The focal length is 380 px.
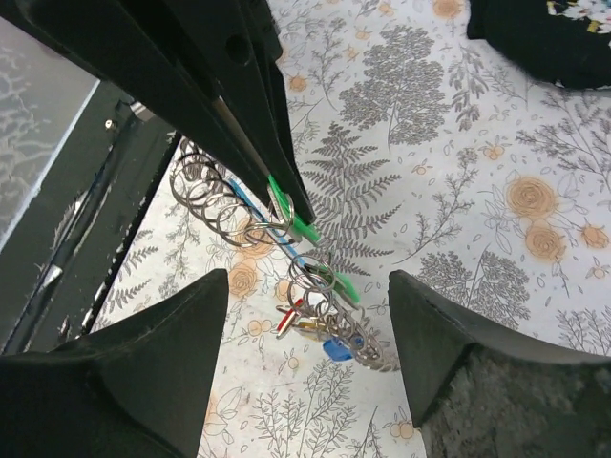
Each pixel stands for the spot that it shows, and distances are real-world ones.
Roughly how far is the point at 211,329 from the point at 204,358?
0.034 ft

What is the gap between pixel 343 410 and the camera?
0.893 ft

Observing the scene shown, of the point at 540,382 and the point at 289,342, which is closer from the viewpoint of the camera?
the point at 540,382

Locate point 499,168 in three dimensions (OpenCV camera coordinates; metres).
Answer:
(0.169, -0.057, 0.328)

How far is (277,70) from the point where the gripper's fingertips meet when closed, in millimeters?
102

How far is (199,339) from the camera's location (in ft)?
0.37

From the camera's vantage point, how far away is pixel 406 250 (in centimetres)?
31.1

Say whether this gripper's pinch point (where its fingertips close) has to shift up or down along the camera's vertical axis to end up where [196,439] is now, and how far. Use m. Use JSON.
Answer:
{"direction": "down", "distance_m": 0.043}

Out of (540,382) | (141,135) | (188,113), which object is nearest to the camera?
(540,382)

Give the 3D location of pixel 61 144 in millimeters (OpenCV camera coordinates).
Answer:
(-269, -97, 402)

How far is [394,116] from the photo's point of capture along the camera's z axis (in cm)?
36.2

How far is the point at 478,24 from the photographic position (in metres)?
0.38

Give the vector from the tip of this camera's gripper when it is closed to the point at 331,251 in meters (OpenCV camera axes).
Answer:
(0.020, -0.003, 0.170)

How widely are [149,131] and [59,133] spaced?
10.7 centimetres

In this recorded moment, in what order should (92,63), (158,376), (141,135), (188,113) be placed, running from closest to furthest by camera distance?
(158,376)
(92,63)
(188,113)
(141,135)

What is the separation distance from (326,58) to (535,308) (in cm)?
31.4

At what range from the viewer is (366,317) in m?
0.29

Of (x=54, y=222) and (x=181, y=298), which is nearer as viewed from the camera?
(x=181, y=298)

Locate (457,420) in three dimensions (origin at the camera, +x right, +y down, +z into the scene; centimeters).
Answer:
(3.2, 4.1, 8.1)

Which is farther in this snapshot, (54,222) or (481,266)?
(54,222)

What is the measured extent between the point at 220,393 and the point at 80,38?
258mm

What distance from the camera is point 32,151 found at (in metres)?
0.40

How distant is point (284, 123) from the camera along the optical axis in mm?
180

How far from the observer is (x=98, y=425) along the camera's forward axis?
64 millimetres

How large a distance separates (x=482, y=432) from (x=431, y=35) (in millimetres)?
421

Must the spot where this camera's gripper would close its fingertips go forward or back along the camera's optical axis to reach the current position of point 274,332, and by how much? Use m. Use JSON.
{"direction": "forward", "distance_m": 0.151}

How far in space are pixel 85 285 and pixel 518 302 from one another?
0.37 m
